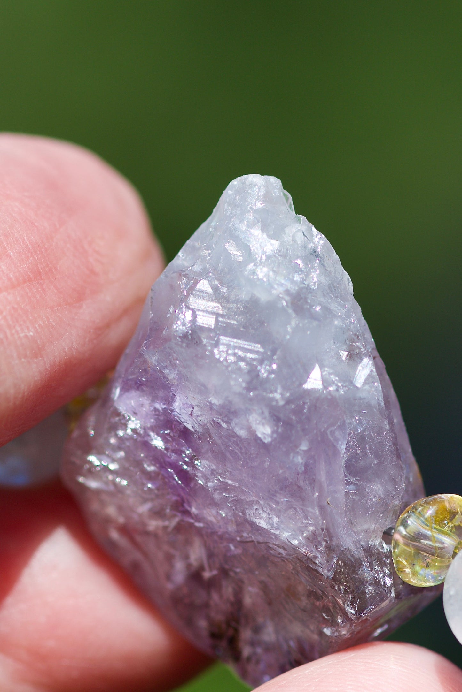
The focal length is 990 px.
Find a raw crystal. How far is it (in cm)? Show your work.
Position in the image: (253, 445)
Endpoints: (232, 182), (271, 677)
Apparent span = sqrt((271 - 232)^2 + (677 - 182)^2) = 497 px
Physical span ≈ 3.6 cm
Depth = focal length * physical span / apparent span = 990 * 3.6 / 497 = 7.2 cm
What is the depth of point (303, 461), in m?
0.070
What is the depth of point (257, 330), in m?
0.070
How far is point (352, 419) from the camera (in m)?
0.070
